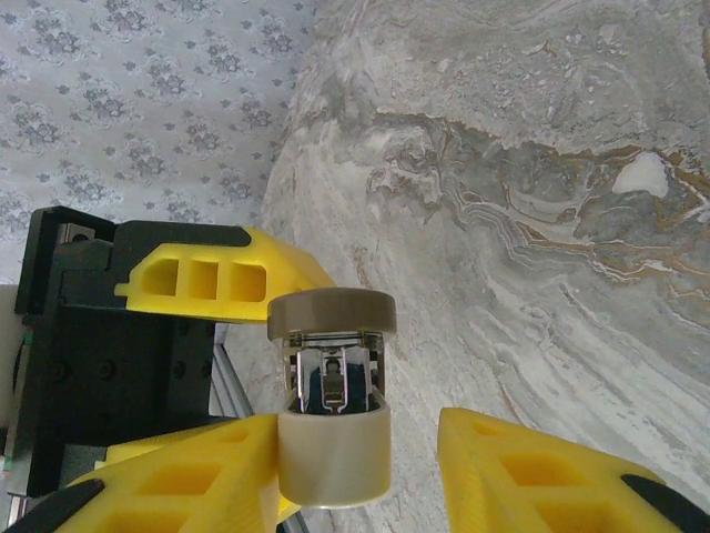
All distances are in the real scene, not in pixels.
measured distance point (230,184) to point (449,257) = 49.4 centimeters
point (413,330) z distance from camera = 27.4 centimeters
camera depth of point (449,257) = 25.9 centimeters
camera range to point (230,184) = 66.7 centimeters
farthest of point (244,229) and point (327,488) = point (244,229)
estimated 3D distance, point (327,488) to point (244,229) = 7.2 centimeters
